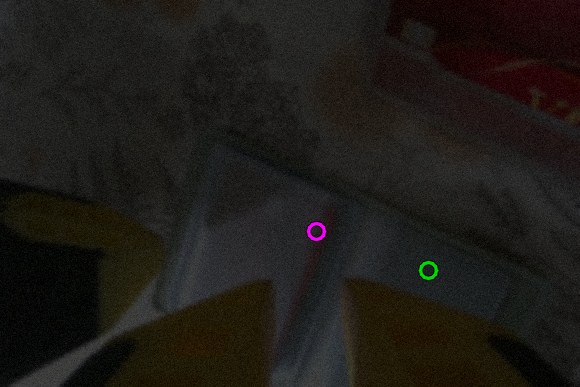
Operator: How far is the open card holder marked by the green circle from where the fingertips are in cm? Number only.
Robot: 7.2
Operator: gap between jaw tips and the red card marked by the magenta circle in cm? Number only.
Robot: 6.5
